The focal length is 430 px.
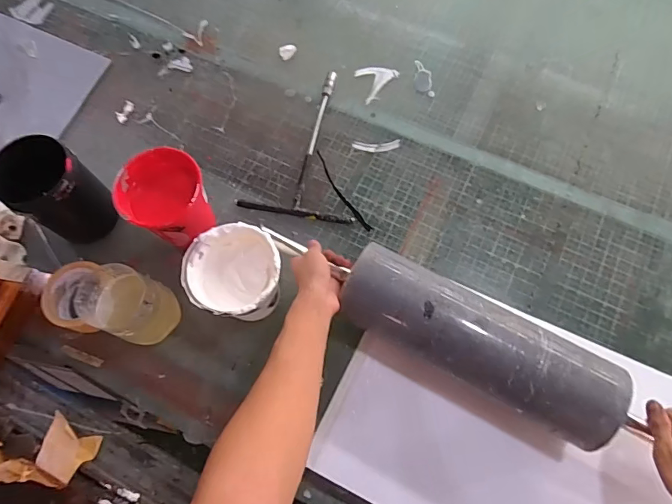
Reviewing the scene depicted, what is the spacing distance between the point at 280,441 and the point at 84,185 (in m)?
0.471

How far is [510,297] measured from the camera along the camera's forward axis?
2.164 ft

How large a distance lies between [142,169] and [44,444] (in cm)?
38.8

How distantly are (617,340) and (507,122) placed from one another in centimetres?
39.8

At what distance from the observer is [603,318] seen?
0.650 m

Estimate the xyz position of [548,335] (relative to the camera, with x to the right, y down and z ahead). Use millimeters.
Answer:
(266, 105, 546)

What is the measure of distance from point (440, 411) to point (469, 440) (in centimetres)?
5.6

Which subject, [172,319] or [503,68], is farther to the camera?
[503,68]

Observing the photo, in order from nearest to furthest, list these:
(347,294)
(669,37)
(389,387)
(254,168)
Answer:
(347,294)
(389,387)
(254,168)
(669,37)

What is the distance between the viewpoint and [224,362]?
0.635 metres

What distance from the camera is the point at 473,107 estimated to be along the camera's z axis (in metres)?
0.776

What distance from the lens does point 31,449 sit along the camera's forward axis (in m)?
0.574

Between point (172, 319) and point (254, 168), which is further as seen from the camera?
point (254, 168)

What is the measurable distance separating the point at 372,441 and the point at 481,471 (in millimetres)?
158

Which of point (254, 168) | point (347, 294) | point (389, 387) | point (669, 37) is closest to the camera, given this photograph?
point (347, 294)

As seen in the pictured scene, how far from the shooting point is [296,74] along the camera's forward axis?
799 mm

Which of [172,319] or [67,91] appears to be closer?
[172,319]

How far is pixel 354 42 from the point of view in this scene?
2.719 feet

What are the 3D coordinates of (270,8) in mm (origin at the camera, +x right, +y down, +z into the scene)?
(-129, -477, 852)

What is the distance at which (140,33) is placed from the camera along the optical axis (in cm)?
82.8

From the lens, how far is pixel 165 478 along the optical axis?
59.5 cm

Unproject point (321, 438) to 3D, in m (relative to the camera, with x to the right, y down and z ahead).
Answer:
(-0.020, 0.255, 0.594)

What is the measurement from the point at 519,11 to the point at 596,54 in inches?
6.58
